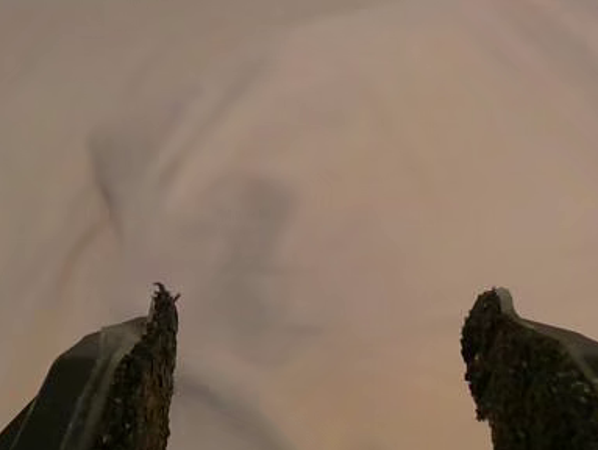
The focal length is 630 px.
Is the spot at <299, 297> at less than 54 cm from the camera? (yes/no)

Yes.

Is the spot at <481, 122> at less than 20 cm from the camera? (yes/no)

No.

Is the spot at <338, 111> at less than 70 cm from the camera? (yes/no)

Yes.

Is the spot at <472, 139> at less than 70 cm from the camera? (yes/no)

Yes.

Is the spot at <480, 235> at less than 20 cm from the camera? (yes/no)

No.

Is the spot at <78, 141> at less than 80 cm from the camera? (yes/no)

Yes.

